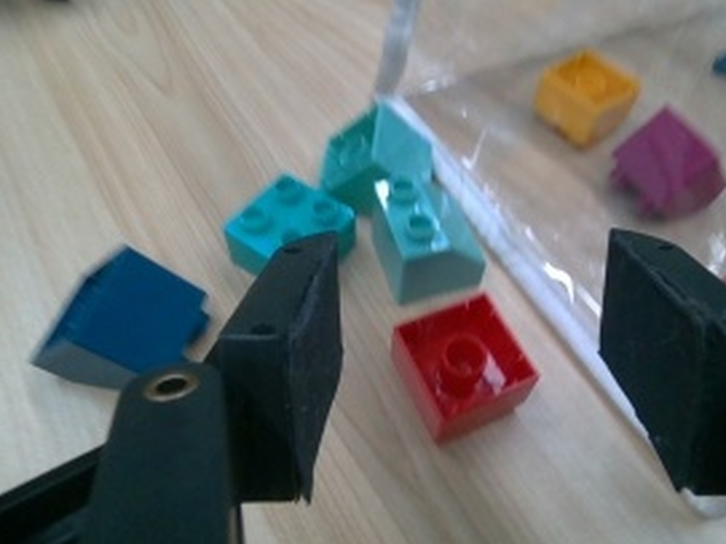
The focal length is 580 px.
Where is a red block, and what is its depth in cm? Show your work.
Pixel: (462, 365)
Opposite edges: (435, 312), (492, 419)
Apparent size = √((492 - 435)² + (419 - 312)²) = 121 px
Physical size ≈ 3.5 cm
Depth = focal length · physical size / apparent size = 580 · 3.5 / 121 = 16.8 cm
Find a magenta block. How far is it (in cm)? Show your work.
Pixel: (668, 170)
Opposite edges: (632, 137), (702, 207)
Apparent size = √((702 - 632)² + (207 - 137)²) = 99 px
Physical size ≈ 4.0 cm
Depth = focal length · physical size / apparent size = 580 · 4.0 / 99 = 23.4 cm
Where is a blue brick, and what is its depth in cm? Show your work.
Pixel: (293, 213)
Opposite edges: (227, 230), (351, 210)
Apparent size = √((351 - 227)² + (230 - 210)²) = 126 px
Physical size ≈ 4.1 cm
Depth = focal length · physical size / apparent size = 580 · 4.1 / 126 = 18.9 cm
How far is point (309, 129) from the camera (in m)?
0.248
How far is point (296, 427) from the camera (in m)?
0.072
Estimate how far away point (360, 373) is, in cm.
18.4
